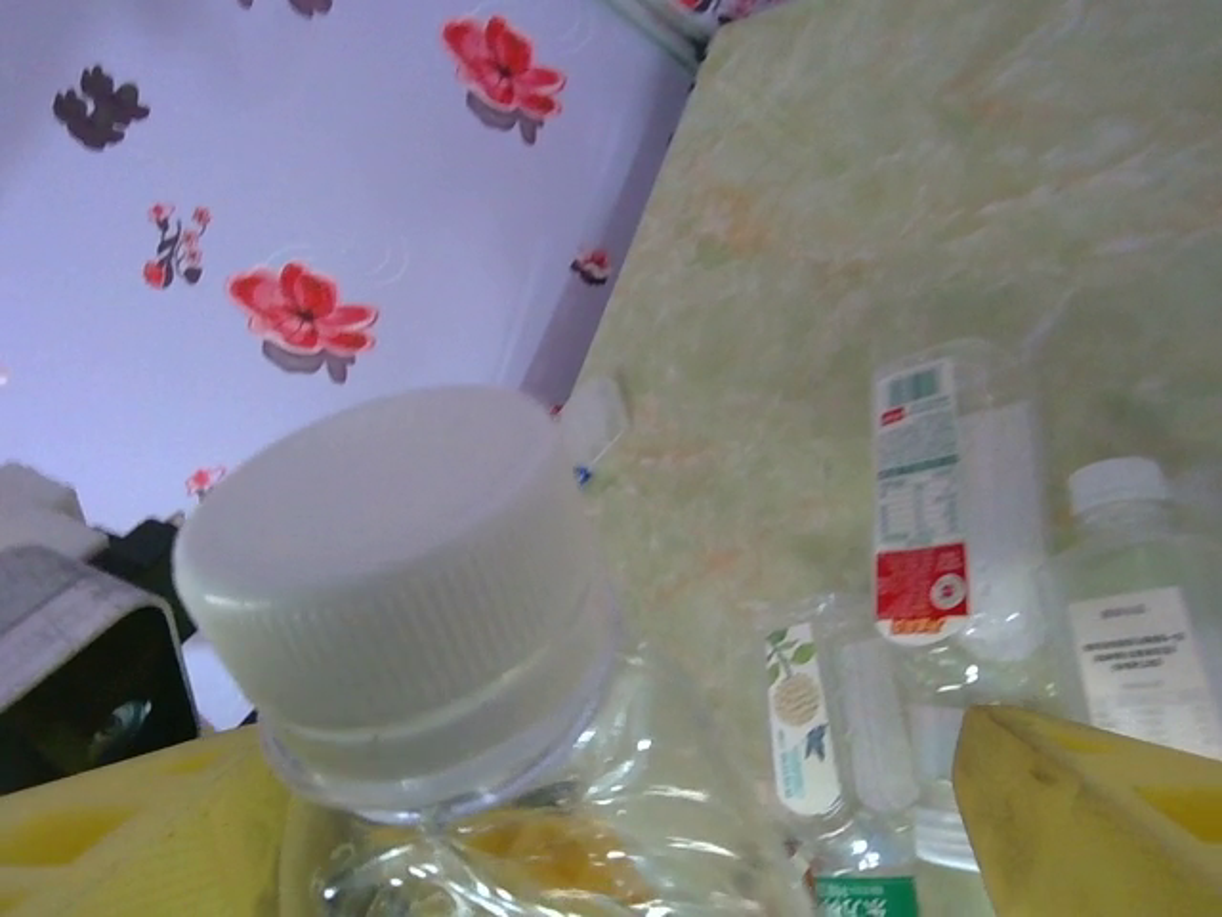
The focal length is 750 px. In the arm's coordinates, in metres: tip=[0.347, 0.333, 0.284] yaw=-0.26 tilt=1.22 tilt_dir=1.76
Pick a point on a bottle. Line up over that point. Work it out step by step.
Bottle: at (485, 753)
Where the gripper would land: right of the image
Gap right in the image ≈ 0.012 m (as if seen from straight overhead; perspective puts the point's pixel left of the landing spot)
Gap up in the image ≈ -0.005 m
Image right, in the arm's axes = (cos(yaw), sin(yaw)) = (cos(-0.26), sin(-0.26)) = (0.966, -0.257)
Image up, in the arm's axes = (-sin(yaw), cos(yaw)) = (0.257, 0.966)
Move = gap right × image right + gap up × image up = 0.012 × (0.966, -0.257) + (-0.005) × (0.257, 0.966) = (0.010, -0.008) m
Target = tip + move = (0.347, 0.333) + (0.010, -0.008) = (0.357, 0.325) m
Length of the move = √(0.010² + (-0.008)²) = 0.013 m
Lined up already (within 0.02 m)? 0.013 < 0.02, so yes
